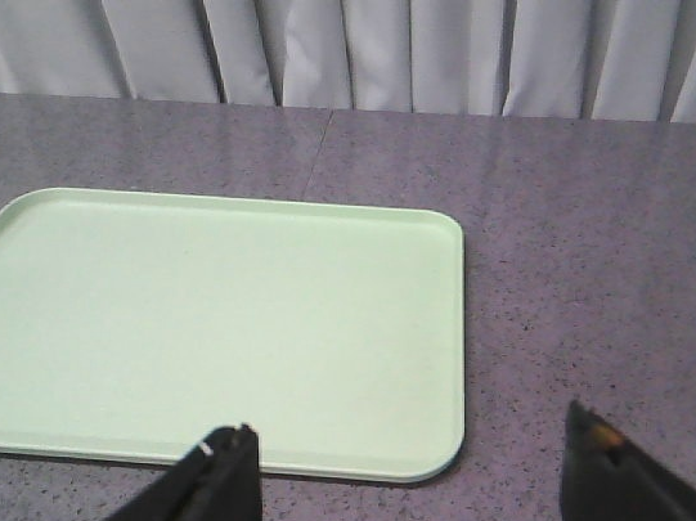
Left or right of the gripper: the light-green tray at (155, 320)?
left
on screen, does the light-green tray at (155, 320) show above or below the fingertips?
above
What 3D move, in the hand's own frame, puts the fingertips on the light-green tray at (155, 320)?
168 mm left / 98 mm down / 299 mm forward
